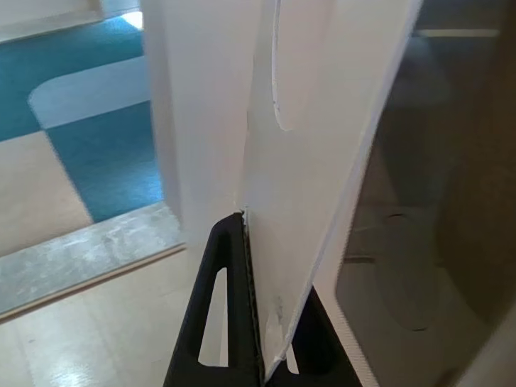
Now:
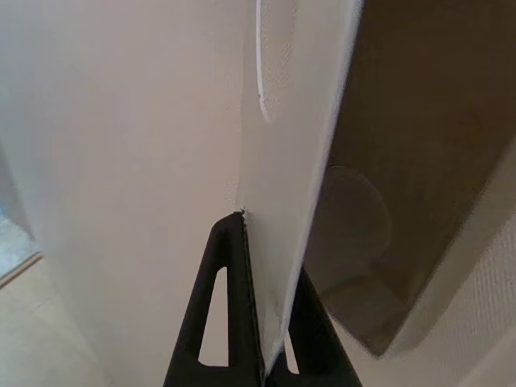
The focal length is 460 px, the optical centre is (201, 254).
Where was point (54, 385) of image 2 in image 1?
[160, 367]
